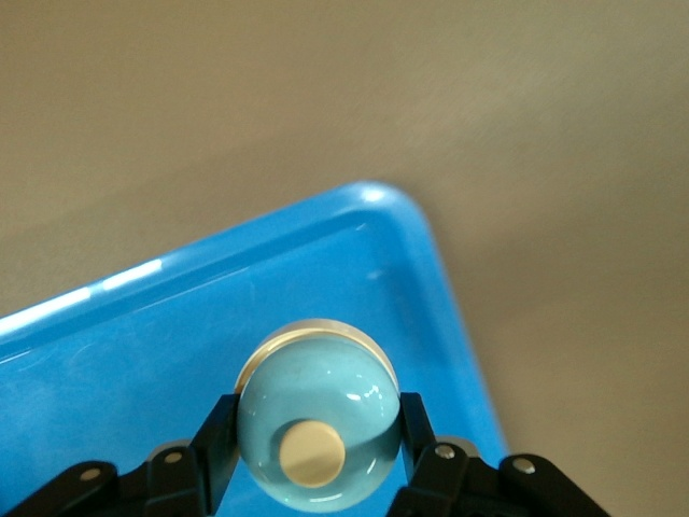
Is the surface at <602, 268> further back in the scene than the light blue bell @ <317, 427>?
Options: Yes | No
Yes
